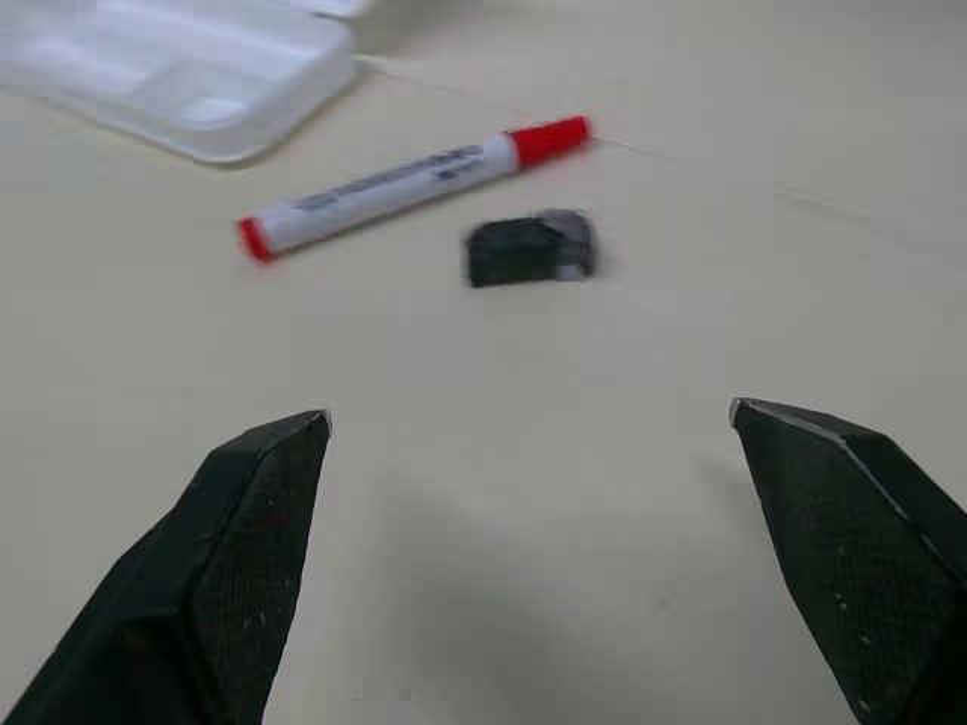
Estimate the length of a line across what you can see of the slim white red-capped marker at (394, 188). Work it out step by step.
True size ≈ 13.0 cm
Endpoints: (244, 243), (586, 120)
Size in pixels = √((586 - 244)² + (243 - 120)²) = 363 px
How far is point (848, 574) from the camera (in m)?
0.071
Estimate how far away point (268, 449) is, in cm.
7.6
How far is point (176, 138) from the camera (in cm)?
24.6
